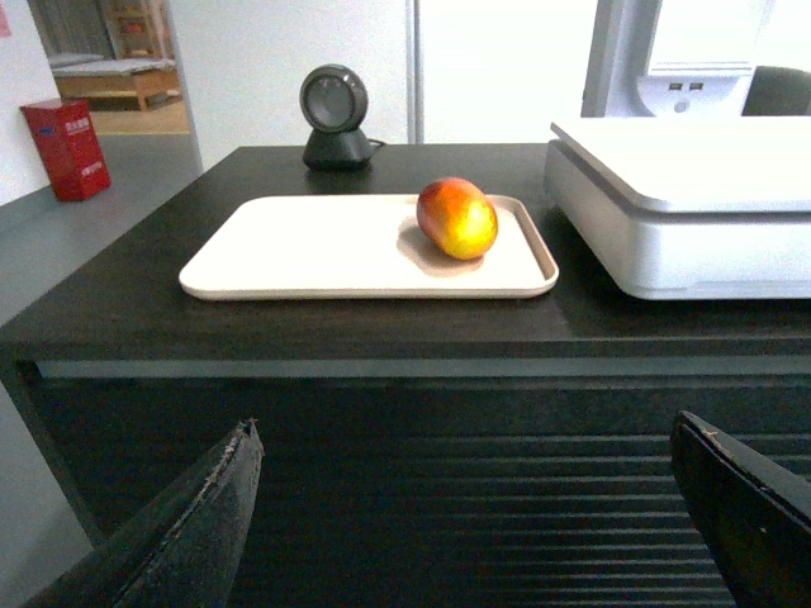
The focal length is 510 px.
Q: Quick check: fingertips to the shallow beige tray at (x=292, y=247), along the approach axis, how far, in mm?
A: 369mm
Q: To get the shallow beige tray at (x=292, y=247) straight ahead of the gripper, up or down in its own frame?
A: down
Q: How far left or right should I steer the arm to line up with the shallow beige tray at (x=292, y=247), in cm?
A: 12.3cm to the left
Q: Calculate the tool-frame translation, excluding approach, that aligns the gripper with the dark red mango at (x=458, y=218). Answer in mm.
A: 26mm to the right, 75mm down
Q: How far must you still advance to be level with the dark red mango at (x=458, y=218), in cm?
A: 32.5cm
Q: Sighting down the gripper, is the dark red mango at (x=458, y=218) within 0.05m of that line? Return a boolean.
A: false
